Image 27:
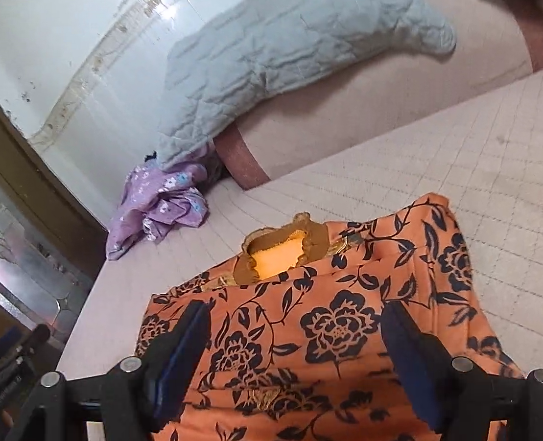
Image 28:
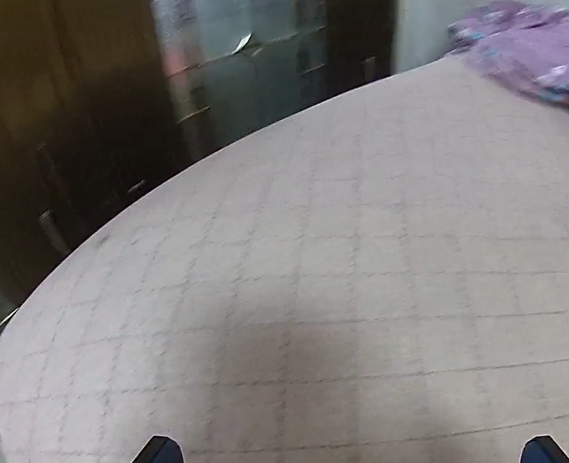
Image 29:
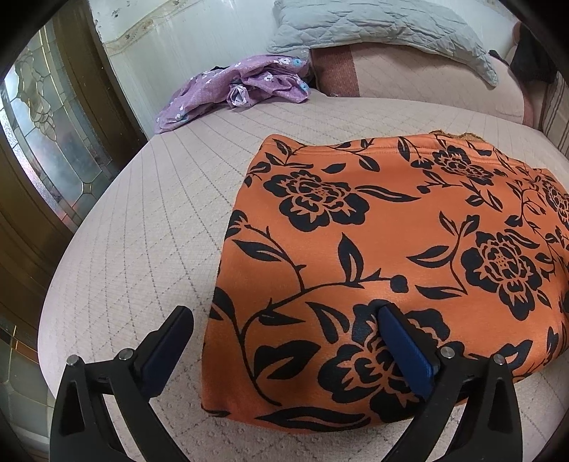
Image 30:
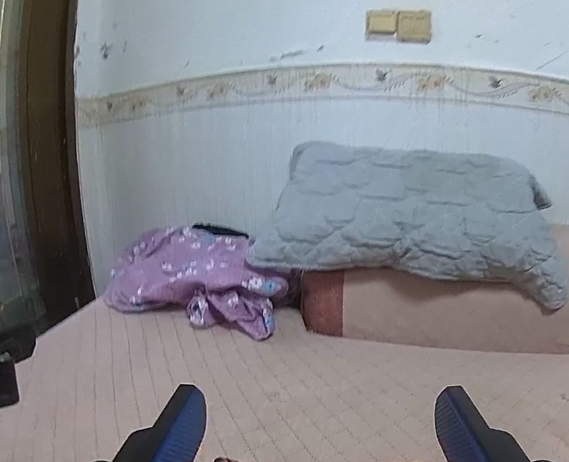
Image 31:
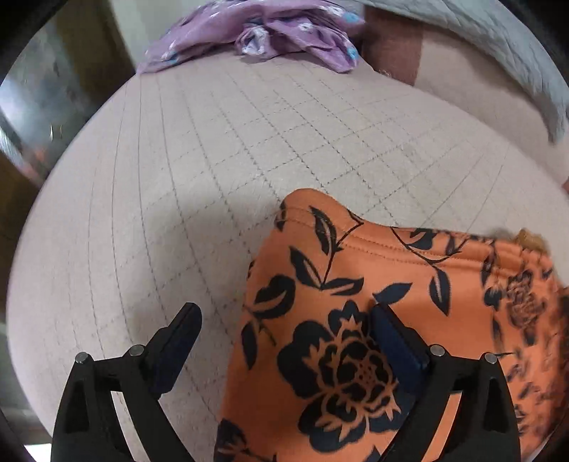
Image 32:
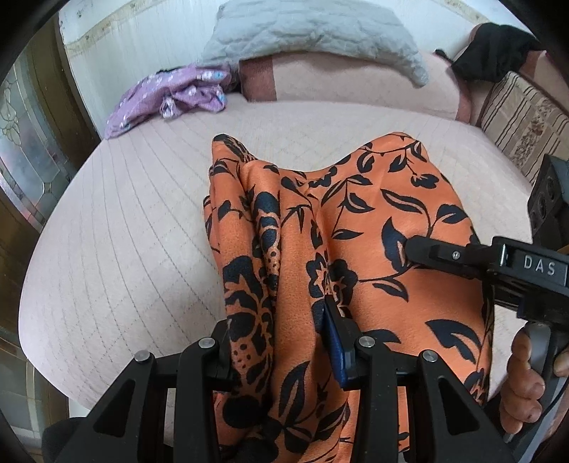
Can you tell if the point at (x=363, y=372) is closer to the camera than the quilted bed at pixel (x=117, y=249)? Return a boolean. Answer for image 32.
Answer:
true
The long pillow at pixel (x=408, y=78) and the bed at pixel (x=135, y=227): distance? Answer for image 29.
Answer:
Around 0.669 m.
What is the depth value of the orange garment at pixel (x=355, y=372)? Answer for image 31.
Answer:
About 0.083 m.
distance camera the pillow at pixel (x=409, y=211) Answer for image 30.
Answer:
Estimated at 0.770 m.
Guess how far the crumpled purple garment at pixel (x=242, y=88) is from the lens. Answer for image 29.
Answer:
That's 0.388 m.
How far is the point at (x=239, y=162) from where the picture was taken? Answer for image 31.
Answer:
I'd estimate 0.167 m.
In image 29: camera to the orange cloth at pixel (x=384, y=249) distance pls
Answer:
The orange cloth at pixel (x=384, y=249) sits about 0.125 m away.
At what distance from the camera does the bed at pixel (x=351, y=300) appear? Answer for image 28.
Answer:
I'd estimate 0.226 m.
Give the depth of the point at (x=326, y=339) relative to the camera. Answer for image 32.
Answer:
The camera is 0.091 m from the point at (x=326, y=339).
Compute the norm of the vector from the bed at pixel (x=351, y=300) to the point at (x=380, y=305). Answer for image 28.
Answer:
Approximately 0.017 m.
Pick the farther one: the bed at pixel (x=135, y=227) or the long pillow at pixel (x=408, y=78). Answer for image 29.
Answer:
It would be the long pillow.
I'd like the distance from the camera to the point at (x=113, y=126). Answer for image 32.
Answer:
The point at (x=113, y=126) sits about 0.458 m away.
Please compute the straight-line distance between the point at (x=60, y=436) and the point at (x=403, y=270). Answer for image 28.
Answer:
Straight line: 0.229 m.
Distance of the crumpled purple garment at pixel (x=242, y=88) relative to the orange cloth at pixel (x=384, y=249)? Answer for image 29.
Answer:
Looks like 0.462 m.
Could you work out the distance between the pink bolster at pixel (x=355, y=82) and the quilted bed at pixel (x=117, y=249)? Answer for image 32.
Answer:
Around 0.680 m, point to point.
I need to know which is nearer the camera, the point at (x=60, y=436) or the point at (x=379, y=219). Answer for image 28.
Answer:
The point at (x=60, y=436), by the look of it.
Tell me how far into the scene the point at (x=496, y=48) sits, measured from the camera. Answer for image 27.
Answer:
Looks like 0.374 m.
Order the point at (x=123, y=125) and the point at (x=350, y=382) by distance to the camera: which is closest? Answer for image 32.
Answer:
The point at (x=350, y=382) is closer.
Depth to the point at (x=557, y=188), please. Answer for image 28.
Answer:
The camera is 0.305 m from the point at (x=557, y=188).
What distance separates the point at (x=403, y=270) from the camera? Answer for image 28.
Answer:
About 0.240 m from the camera.
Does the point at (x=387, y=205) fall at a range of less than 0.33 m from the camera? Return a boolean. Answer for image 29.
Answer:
true
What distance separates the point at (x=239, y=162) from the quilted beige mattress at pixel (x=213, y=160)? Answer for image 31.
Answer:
It comes to 0.024 m.
